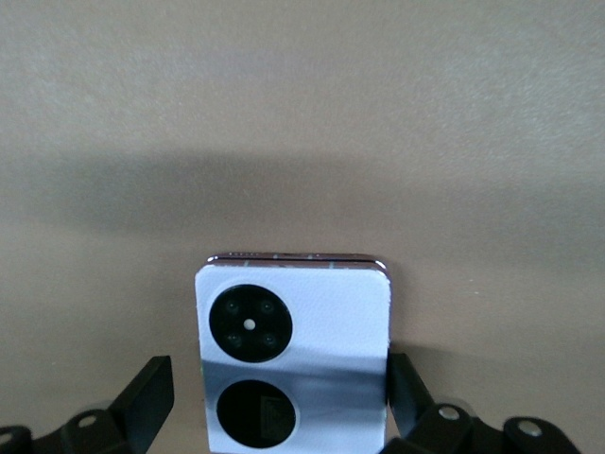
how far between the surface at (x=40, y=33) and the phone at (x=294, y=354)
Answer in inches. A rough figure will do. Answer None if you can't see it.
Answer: 6 inches
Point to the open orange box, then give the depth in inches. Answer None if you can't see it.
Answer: None
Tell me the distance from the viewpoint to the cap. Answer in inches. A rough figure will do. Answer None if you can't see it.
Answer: None
